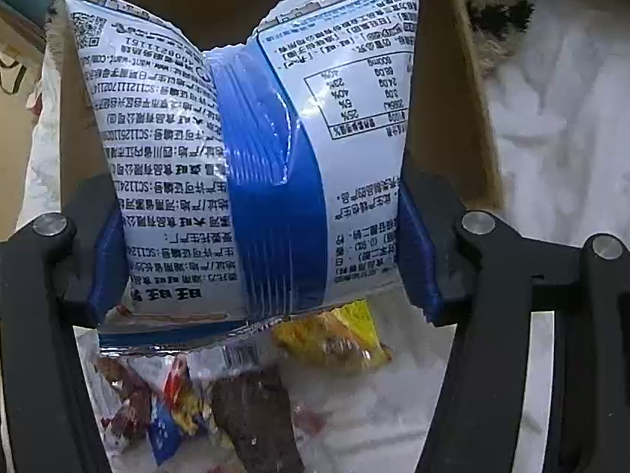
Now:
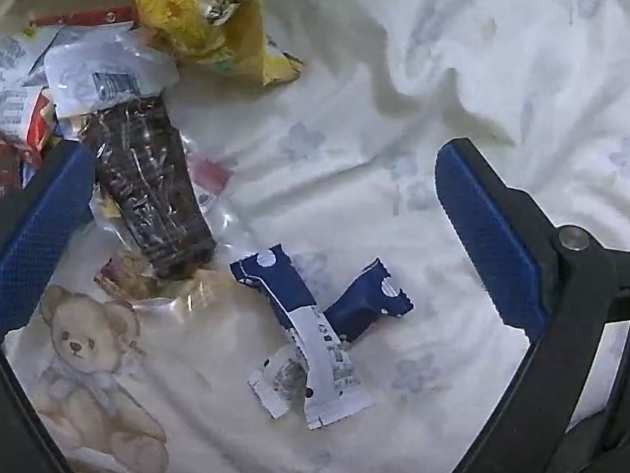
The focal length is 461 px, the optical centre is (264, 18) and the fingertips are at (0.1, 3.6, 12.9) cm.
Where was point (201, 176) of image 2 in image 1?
[301, 422]
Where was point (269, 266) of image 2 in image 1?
out of view
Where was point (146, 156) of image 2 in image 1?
[259, 411]
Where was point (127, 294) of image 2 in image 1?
out of view
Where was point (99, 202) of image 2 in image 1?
[217, 436]
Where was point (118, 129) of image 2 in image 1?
[239, 391]
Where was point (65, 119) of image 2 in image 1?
[196, 380]
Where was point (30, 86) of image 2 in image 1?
[168, 351]
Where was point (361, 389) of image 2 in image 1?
out of view
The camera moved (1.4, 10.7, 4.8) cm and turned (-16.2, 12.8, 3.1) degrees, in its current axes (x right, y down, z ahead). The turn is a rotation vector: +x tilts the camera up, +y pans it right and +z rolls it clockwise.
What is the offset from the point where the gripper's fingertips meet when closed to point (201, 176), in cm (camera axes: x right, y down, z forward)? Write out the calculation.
In image 1: (301, 422)
Lens distortion: too large to triangulate
Depth ≈ 22.3 cm
Right of the camera ≈ -3.2 cm
Down from the camera ≈ 8.0 cm
Offset = (right, down, depth) − fingertips = (-3.2, 8.0, 22.3) − (0.1, 3.6, 12.9) = (-3.3, 4.4, 9.4) cm
Would the fingertips close on that exact spot? no
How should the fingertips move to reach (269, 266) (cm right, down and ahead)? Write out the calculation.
In image 1: out of view, so can't triangulate
Depth ≈ 18.5 cm
Right of the camera ≈ 0.2 cm
Down from the camera ≈ 11.1 cm
Offset = (right, down, depth) − fingertips = (0.2, 11.1, 18.5) − (0.1, 3.6, 12.9) = (0.1, 7.5, 5.6) cm
Would the fingertips close on that exact spot? no
